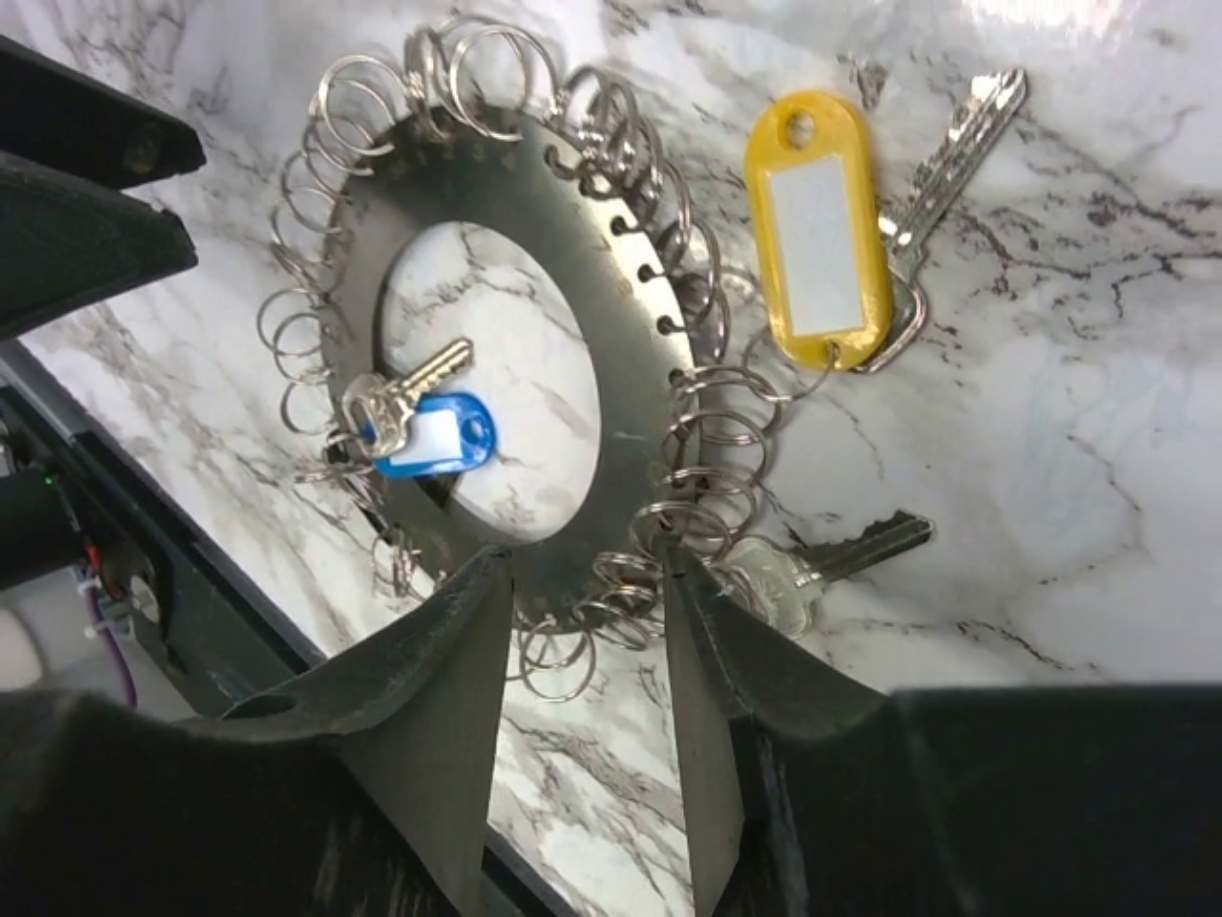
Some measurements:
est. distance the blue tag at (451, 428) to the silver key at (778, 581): 10 centimetres
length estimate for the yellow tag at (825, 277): 5 centimetres
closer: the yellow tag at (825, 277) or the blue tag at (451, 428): the yellow tag
